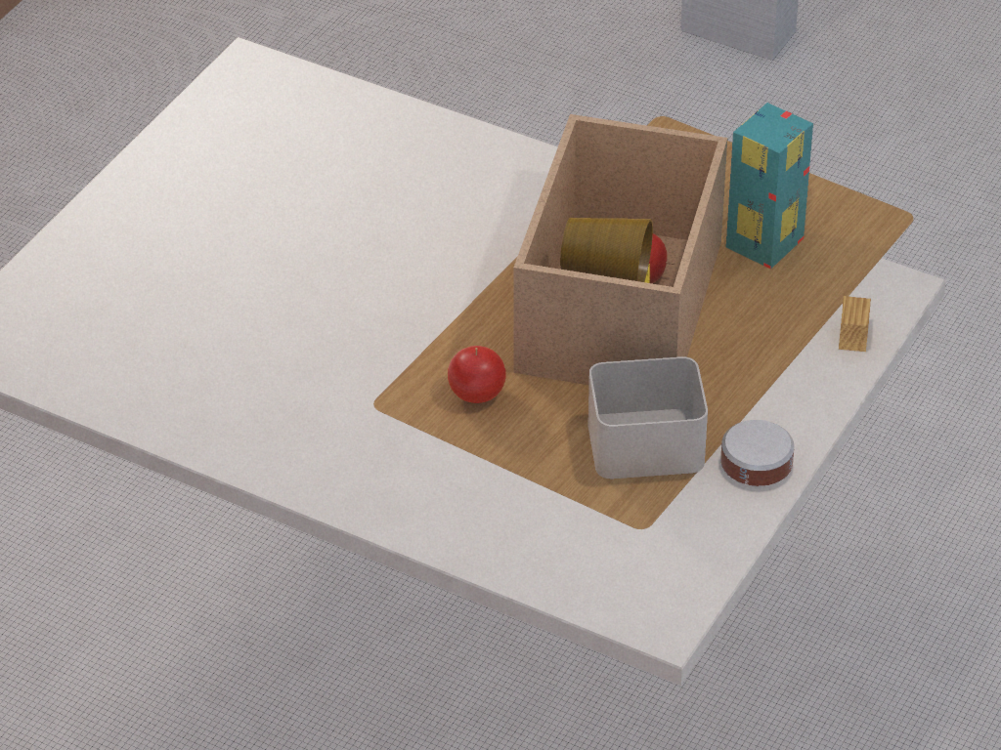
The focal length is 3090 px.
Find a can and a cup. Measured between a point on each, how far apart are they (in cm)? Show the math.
Can: at (757, 453), depth ≈ 361.0 cm
Cup: at (608, 247), depth ≈ 368.4 cm
Gap across the image ≈ 29.8 cm
Depth gap = 368.4 - 361.0 = 7.4 cm
Distance = sqrt(gap across the image^2 + depth gap^2) = sqrt(29.8^2 + 7.4^2) = 30.7 cm
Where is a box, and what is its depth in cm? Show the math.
Location: (768, 185)
Edges: (761, 264), (775, 106)
Size in pixels = sqrt((775 - 761)^2 + (264 - 106)^2) = 159 px
True size ≈ 20.5 cm
Distance = focal length * true size / size in pixels = 3090 * 20.5 / 159 = 398.4 cm
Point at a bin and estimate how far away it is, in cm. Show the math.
Location: (647, 417)
Edges: (589, 421), (707, 413)
Size in pixels = sqrt((707 - 589)^2 + (421 - 413)^2) = 118 px
True size ≈ 14.4 cm
Distance = focal length * true size / size in pixels = 3090 * 14.4 / 118 = 377.1 cm
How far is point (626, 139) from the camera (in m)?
3.85
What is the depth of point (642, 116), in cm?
538.9
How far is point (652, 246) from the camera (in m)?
3.83
